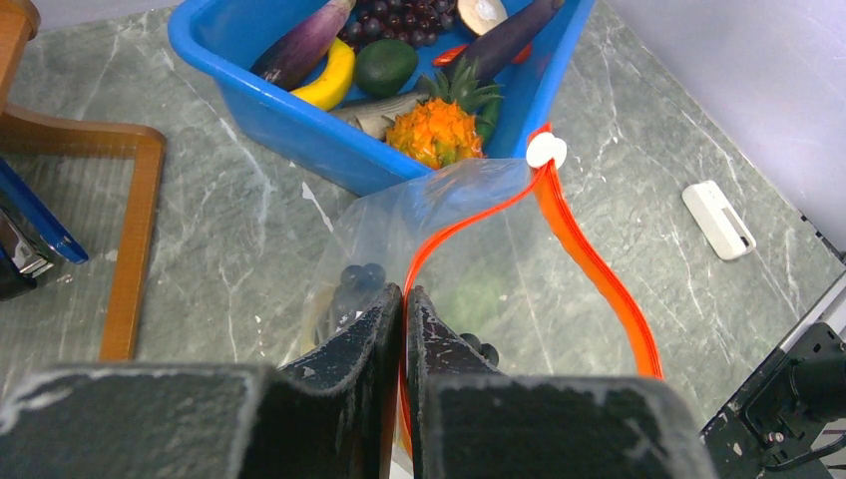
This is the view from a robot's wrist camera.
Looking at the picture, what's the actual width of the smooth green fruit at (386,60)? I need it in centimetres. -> about 5.6 cm
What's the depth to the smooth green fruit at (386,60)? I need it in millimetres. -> about 465 mm
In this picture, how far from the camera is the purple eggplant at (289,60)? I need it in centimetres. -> about 43.5 cm
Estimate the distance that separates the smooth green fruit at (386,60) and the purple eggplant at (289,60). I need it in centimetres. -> about 10.1 cm
